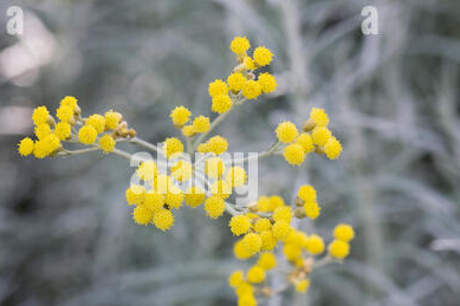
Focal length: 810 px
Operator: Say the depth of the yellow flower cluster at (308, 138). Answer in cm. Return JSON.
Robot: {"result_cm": 15.9}
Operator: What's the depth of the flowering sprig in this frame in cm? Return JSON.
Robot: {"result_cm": 15.3}
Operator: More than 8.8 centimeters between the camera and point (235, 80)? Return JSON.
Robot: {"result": true}
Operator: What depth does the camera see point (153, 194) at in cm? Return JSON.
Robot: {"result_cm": 15.0}
